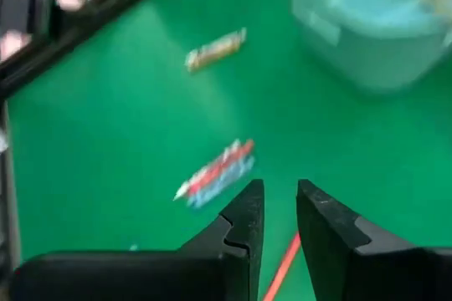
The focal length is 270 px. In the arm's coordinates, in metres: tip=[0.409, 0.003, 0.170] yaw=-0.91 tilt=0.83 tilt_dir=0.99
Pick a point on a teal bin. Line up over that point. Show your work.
Teal bin: at (382, 38)
Where the gripper would land: (332, 236)
Gap right in the image: about 0.059 m
Gap up in the image: about 0.116 m
Image right, in the arm's axes = (cos(yaw), sin(yaw)) = (cos(-0.91), sin(-0.91)) = (0.614, -0.790)
Image up, in the arm's axes = (-sin(yaw), cos(yaw)) = (0.790, 0.614)
Move = gap right * image right + gap up * image up = 0.059 * (0.614, -0.790) + 0.116 * (0.790, 0.614) = (0.128, 0.025) m
Goal = tip + move = (0.409, 0.003) + (0.128, 0.025) = (0.537, 0.028) m
Length of the move = sqrt(0.128^2 + 0.025^2) = 0.130 m
Lined up already (within 0.02 m)? 0.130 >= 0.02, so no
